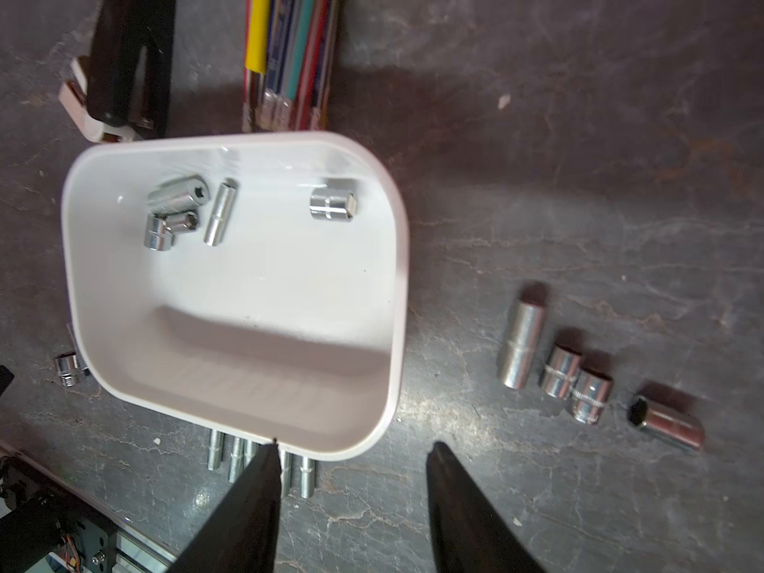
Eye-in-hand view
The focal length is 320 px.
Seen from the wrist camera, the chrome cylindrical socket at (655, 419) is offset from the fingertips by 15.8 centimeters right.
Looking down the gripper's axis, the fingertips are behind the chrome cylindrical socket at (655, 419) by 5.9 centimeters.
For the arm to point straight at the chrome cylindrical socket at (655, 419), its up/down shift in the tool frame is 4.6 centimeters down.
